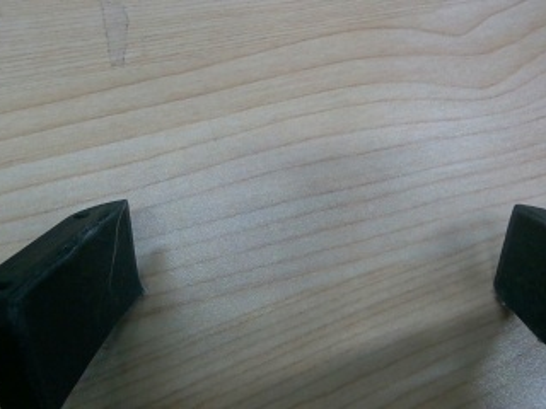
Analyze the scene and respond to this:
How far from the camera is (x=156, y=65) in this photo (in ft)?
0.42

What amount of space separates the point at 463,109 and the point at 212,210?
0.09 meters

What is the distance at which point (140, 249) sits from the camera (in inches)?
4.08

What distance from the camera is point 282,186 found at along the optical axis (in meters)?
0.11

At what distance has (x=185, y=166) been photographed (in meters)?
0.11

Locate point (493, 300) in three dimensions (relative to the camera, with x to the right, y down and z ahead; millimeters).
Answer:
(58, 25, 95)

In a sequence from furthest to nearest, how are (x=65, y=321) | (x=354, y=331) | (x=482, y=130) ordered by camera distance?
(x=482, y=130), (x=354, y=331), (x=65, y=321)

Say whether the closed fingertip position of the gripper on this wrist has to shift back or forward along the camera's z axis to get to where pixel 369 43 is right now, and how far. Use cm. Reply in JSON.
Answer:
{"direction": "forward", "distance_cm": 1.9}

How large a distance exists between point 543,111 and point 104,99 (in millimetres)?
145

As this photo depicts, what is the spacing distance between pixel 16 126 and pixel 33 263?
0.08 meters

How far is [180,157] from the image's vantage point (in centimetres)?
11.5

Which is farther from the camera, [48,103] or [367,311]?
[48,103]

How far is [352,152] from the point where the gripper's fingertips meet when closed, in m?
0.03

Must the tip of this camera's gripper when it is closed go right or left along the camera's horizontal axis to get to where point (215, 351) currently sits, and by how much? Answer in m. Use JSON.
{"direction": "left", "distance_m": 0.027}

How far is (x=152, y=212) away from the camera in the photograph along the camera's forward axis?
0.354 feet

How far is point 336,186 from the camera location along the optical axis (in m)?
0.11

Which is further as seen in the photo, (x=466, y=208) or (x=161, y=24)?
(x=161, y=24)

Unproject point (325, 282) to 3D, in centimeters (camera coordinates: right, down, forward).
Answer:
(1.4, 2.1, 9.8)

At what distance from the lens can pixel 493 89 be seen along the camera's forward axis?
0.401 ft

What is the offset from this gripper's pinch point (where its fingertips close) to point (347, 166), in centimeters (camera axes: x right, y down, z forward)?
(1.0, -1.9, -0.1)

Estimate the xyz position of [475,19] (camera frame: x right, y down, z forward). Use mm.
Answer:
(76, -69, 136)

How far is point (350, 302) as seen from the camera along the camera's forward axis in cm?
9.6

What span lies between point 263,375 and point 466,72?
0.12 metres

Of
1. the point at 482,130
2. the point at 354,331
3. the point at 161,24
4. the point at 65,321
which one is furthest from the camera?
the point at 161,24

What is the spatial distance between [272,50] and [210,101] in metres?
0.03

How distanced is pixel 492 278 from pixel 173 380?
87mm

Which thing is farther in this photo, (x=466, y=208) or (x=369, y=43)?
(x=369, y=43)
